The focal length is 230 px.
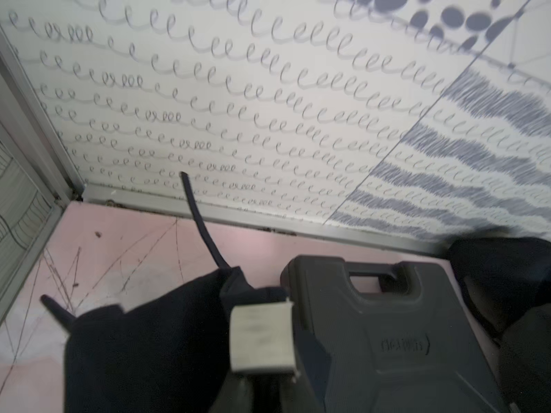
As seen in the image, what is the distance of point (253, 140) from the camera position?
26.8 centimetres

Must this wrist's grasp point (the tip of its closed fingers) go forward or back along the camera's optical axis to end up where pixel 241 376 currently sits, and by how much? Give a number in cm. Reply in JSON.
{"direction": "back", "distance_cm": 2.9}

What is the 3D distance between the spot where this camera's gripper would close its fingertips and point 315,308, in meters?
0.16

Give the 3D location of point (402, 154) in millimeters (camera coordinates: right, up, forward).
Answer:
(154, 60, 289)

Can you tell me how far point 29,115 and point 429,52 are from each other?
38.6cm

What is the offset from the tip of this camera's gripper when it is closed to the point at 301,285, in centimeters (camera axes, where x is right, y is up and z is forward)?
(3.1, -3.2, 15.9)

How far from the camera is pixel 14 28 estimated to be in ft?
0.57

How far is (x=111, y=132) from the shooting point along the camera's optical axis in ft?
0.83

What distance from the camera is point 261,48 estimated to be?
19.2cm

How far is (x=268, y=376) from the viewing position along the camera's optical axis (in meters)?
0.07

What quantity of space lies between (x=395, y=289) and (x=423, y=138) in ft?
0.60

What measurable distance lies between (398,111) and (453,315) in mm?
244

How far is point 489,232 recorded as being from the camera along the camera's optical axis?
44.8 centimetres

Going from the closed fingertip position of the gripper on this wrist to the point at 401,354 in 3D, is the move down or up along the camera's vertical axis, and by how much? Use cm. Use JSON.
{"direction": "down", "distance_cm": 9.7}

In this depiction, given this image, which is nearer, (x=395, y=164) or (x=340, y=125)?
(x=340, y=125)

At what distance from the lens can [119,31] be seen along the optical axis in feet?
0.58

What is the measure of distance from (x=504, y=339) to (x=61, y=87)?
587 millimetres

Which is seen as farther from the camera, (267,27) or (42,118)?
(42,118)

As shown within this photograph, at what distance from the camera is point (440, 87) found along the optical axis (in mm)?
223

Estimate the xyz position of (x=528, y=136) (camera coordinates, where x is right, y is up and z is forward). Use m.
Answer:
(0.285, 0.075, 0.272)

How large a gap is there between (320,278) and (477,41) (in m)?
0.24

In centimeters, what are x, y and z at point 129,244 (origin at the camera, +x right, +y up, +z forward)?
(-18.1, -4.4, 28.1)

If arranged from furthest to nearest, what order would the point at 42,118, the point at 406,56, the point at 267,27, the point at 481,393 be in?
the point at 481,393, the point at 42,118, the point at 406,56, the point at 267,27

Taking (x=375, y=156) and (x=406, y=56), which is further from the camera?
(x=375, y=156)

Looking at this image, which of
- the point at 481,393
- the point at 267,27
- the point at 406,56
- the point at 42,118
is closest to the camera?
the point at 267,27

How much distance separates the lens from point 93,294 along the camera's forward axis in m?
0.24
